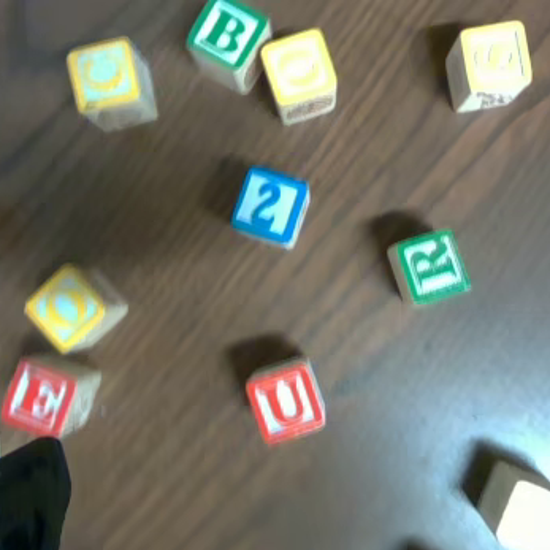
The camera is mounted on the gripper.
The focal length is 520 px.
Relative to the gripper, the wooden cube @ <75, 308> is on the left.
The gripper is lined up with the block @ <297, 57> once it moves 6 mm to the left and 63 mm up.
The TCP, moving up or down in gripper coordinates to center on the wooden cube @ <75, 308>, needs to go 42 mm down.
